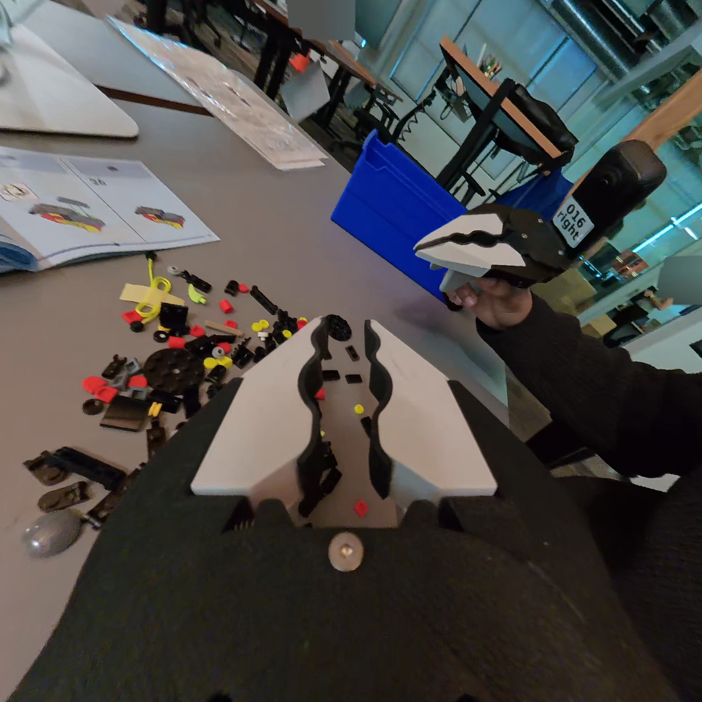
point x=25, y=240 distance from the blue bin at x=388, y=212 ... 36.7 cm
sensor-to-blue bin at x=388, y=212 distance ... 41.5 cm
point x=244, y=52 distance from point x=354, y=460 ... 499.8 cm
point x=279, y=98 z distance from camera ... 292.5 cm
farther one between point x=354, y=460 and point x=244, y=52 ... point x=244, y=52
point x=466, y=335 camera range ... 48.2 cm
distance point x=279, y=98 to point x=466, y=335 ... 359.4 cm
